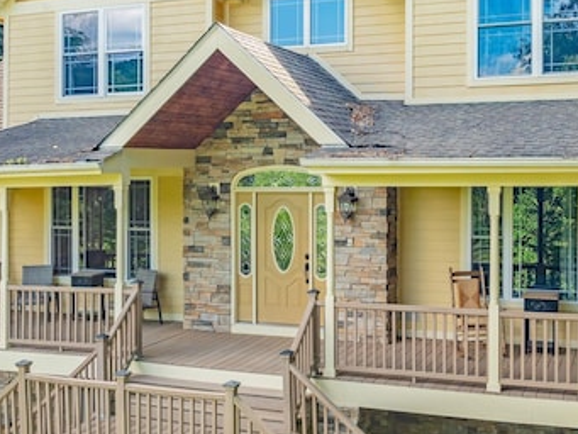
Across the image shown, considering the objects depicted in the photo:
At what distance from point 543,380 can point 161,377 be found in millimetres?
5004

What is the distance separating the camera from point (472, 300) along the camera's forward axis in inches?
358

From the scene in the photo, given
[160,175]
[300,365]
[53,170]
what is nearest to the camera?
[300,365]

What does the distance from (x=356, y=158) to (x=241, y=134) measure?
11.6 feet

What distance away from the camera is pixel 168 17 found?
1183 centimetres

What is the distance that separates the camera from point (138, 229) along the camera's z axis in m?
12.5

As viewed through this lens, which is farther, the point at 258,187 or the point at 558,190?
the point at 258,187

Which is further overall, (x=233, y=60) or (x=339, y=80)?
(x=339, y=80)

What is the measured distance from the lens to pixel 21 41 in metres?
13.1

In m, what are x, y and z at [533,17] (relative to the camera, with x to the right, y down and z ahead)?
(3.48, -2.84, 9.41)

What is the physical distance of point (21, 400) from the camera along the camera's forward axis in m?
8.34

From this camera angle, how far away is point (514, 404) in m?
7.77

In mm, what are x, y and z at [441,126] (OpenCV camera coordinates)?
(2079, -1235, 9148)

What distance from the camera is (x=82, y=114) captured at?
12.7 meters

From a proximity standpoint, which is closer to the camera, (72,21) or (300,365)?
(300,365)

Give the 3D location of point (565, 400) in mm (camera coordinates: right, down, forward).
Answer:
(3078, 2042, 7546)

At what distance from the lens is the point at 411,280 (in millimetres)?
10316

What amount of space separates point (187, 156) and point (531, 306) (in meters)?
5.85

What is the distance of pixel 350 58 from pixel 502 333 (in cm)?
503

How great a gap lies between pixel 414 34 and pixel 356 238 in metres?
3.17

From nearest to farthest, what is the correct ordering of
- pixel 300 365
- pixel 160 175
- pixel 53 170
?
pixel 300 365 → pixel 53 170 → pixel 160 175

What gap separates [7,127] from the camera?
1318 centimetres

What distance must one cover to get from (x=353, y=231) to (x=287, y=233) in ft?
4.73
